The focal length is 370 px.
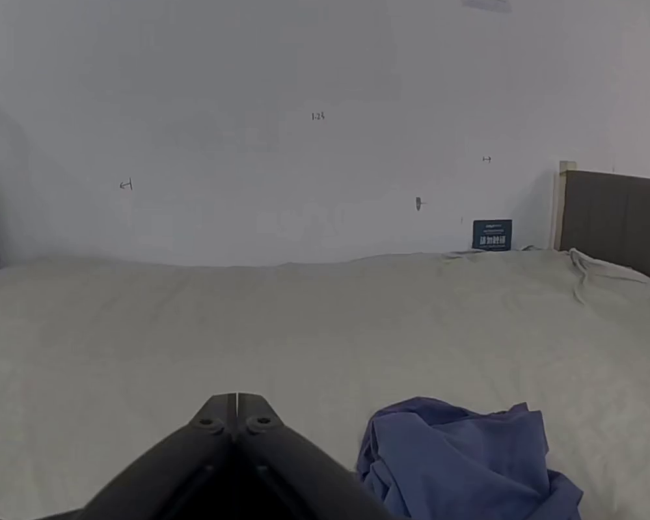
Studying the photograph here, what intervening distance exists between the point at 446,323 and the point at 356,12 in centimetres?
98.2

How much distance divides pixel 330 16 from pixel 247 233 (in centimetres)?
76.8

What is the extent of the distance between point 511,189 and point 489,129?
0.762 ft

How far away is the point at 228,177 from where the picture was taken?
111.9 cm

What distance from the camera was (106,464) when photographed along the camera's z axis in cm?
31.4

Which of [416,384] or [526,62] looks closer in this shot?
[416,384]

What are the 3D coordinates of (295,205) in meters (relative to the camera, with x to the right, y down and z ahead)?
(-0.093, -0.173, 1.172)

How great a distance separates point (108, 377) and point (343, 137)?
0.961m

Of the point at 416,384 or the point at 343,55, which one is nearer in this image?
the point at 416,384

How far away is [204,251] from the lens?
3.822ft

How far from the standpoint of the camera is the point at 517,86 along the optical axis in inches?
46.38

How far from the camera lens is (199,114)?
105.2 centimetres

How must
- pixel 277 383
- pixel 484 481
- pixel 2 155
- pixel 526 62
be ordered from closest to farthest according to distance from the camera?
pixel 484 481 → pixel 277 383 → pixel 2 155 → pixel 526 62

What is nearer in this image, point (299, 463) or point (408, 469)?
point (299, 463)

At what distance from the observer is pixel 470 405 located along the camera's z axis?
470 millimetres

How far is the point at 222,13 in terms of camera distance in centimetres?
97.5

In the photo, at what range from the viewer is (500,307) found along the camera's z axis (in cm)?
78.4

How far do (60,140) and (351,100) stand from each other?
1.002m

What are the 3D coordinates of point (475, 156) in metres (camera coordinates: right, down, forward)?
(0.545, -0.348, 1.220)

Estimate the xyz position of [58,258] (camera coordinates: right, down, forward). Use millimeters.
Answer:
(-919, 7, 1050)

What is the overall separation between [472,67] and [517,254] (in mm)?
652

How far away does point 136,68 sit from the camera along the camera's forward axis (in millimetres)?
977

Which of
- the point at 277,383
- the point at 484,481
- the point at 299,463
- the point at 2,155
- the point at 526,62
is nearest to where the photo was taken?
the point at 299,463
